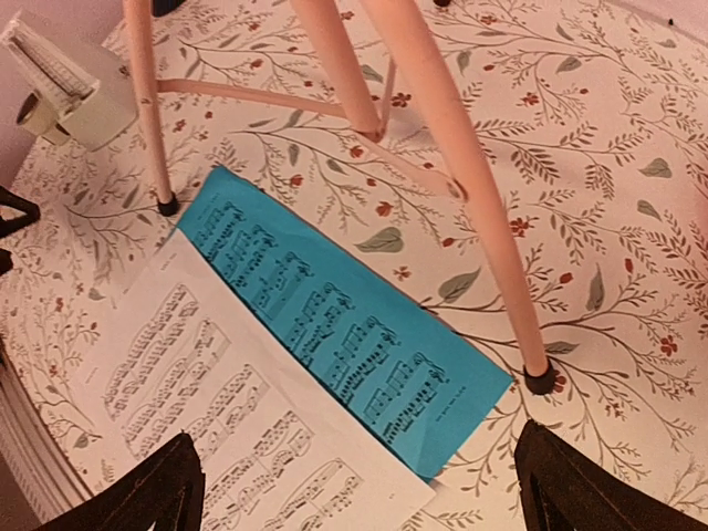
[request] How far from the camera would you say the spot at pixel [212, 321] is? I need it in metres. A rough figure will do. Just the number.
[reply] 0.28
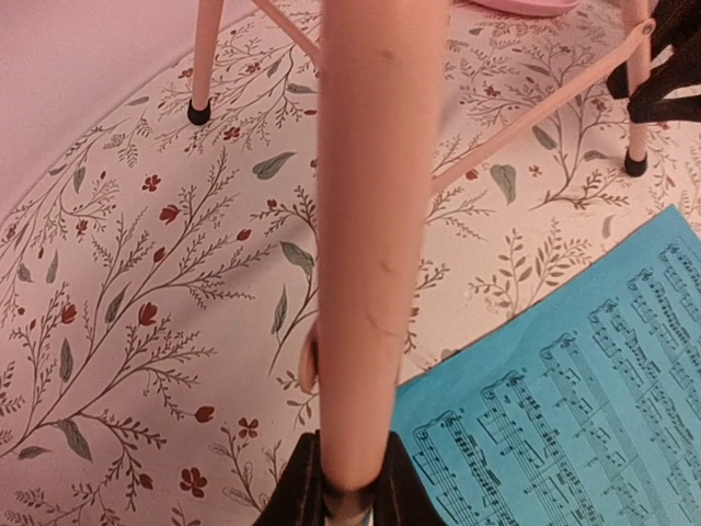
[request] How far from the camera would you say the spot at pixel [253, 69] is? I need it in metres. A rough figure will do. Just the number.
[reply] 0.31
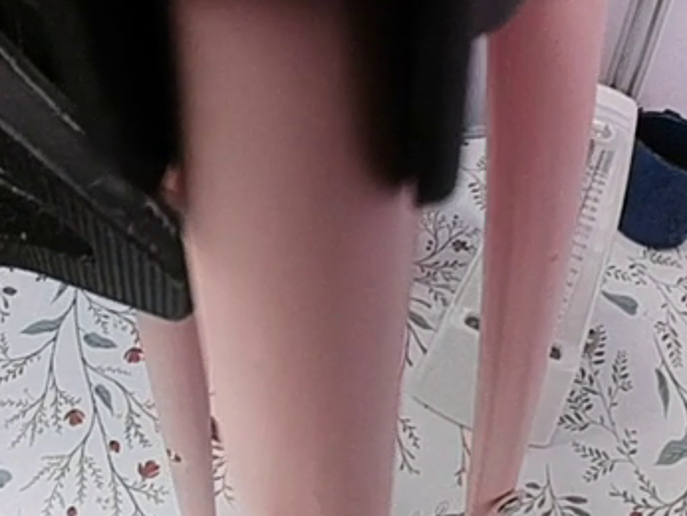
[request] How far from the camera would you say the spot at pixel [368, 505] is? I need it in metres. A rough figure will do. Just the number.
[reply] 0.06
